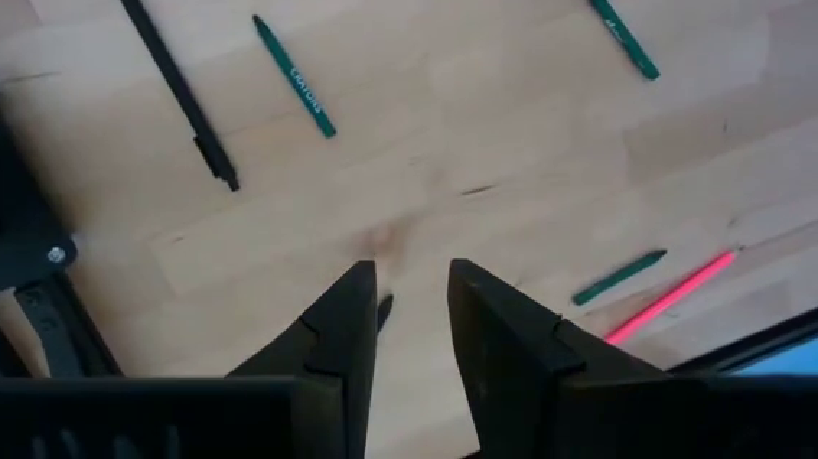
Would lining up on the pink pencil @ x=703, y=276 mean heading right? Yes.
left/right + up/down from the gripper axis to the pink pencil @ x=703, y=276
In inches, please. Right: 11.1 inches / down: 5.6 inches.
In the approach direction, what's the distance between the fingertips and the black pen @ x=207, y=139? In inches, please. 8.0 inches.
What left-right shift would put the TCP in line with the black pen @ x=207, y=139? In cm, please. Left: 11.5 centimetres.
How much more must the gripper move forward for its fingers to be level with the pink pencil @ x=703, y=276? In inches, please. 10.3 inches.
